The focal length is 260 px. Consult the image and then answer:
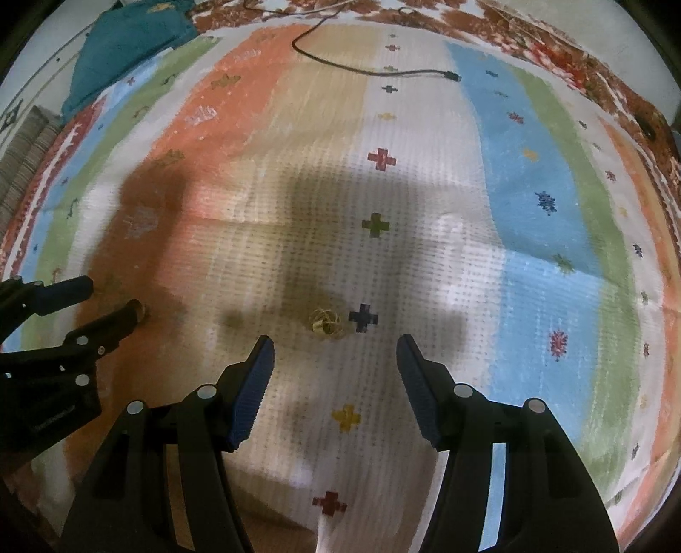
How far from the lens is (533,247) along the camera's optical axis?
0.479 ft

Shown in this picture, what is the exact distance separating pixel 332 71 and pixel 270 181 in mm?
167

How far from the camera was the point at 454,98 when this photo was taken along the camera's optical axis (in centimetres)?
20.1

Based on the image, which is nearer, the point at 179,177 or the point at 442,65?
the point at 179,177

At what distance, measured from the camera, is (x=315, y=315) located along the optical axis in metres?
0.14

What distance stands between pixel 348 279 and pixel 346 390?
2.41 inches

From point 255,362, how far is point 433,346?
92 mm

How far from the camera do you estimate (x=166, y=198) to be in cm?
17.0

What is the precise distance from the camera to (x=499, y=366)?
0.13 meters

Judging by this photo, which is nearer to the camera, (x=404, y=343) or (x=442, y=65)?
(x=404, y=343)

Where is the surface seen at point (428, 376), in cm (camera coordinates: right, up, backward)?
(3.1, -3.5, -8.5)

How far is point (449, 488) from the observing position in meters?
0.04

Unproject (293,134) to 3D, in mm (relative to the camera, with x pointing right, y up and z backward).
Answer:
(-37, 115, -184)

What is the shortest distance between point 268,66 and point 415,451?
0.38m

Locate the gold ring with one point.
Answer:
(326, 323)

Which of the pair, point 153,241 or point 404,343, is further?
point 153,241

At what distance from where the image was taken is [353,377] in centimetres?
13.2

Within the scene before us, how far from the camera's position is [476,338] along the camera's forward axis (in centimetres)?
13.2

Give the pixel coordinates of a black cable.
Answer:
(376, 74)
